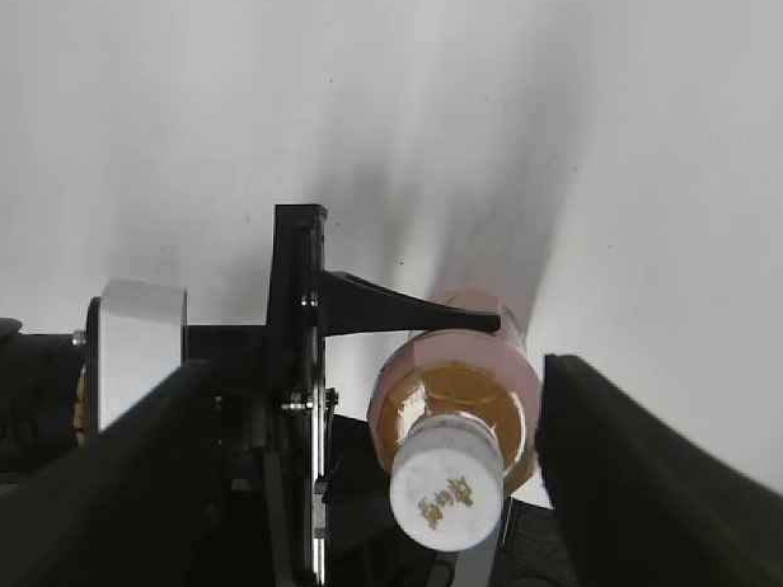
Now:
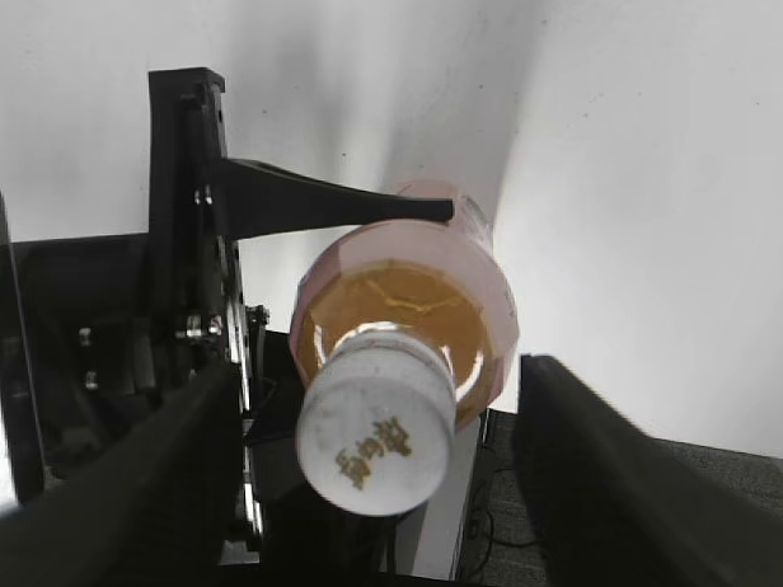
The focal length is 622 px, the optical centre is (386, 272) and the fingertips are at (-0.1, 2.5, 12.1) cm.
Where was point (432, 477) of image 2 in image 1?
[487, 523]
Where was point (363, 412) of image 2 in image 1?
[440, 471]
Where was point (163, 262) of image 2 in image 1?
[275, 349]
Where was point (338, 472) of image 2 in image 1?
[419, 514]
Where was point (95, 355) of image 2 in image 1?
[222, 418]
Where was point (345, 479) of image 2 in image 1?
[423, 520]
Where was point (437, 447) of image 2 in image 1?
[492, 502]
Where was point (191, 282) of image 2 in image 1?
[291, 366]
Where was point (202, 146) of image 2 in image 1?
[309, 261]
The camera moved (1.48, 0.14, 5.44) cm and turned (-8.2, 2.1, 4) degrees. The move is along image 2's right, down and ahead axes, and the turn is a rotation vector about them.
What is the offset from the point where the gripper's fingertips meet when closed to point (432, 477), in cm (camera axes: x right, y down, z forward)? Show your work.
Same point in image 1: (487, 523)
Lens distortion: small
With the camera's turn undone = (487, 523) rotated by (8.2, -2.1, -4) degrees = (473, 417)
Shift in y = 417 - 477 = -60 px
Pixels from centre = 417 - 272 = 145 px
Depth = (focal length * move down - pixels from centre * move ahead) / shift = (622 * 0.14 - 145 * 5.44) / (-60) = (87.08 - 788.8) / (-60) = -701.72 / (-60) = 11.7 cm
Right of the camera = (x - centre x) * depth / focal length = (432 - 386) * 11.7 / 622 = 0.9 cm
Down from the camera = (y - centre y) * depth / focal length = (477 - 272) * 11.7 / 622 = 3.9 cm
From the fingertips = (right, down, depth) - fingertips = (0.9, 3.9, 11.7) - (-0.1, 2.5, 12.1) = (1.0, 1.4, -0.4) cm
Would closing now pinch that exact spot? maybe
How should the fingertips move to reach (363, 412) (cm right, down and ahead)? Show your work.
Same point in image 1: (440, 471)
Lens distortion: small
With the camera's turn undone = (440, 471) rotated by (8.2, -2.1, -4) degrees = (426, 373)
Shift in x = 426 - 363 = 63 px
Pixels from centre = 426 - 386 = 40 px
Depth = (focal length * move right - pixels from centre * move ahead) / shift = (622 * 1.48 - 40 * 5.44) / 63 = (920.56 - 217.6) / 63 = 702.96 / 63 = 11.2 cm
Right of the camera = (x - centre x) * depth / focal length = (363 - 386) * 11.2 / 622 = -0.4 cm
Down from the camera = (y - centre y) * depth / focal length = (412 - 272) * 11.2 / 622 = 2.5 cm
From the fingertips = (right, down, depth) - fingertips = (-0.4, 2.5, 11.2) - (-0.1, 2.5, 12.1) = (-0.3, 0.0, -0.9) cm
Would closing now pinch that exact spot? yes
